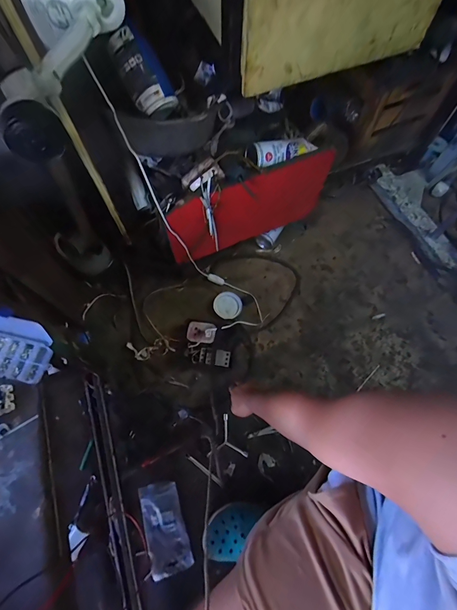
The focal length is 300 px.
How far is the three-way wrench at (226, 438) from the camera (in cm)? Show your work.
Edges: (223, 414), (246, 458)
Actual span parallel to the image plane ~ 13.5 cm
Span in the image = sqrt((246 - 223)**2 + (458 - 414)**2) = 50 px
Depth = focal length * actual span / span in the image = 300 * 13.5 / 50 = 81.0 cm
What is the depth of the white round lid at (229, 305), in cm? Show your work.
Edges: (212, 306), (242, 306)
Actual span parallel to the image plane ~ 9.8 cm
Span in the image = 242 - 212 = 30 px
Depth = focal length * actual span / span in the image = 300 * 9.8 / 30 = 98.0 cm
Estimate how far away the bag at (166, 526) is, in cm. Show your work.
Edges: (153, 483), (174, 575)
Actual span parallel to the image plane ~ 23.1 cm
Span in the image = sqrt((174 - 153)**2 + (575 - 483)**2) = 94 px
Depth = focal length * actual span / span in the image = 300 * 23.1 / 94 = 73.7 cm
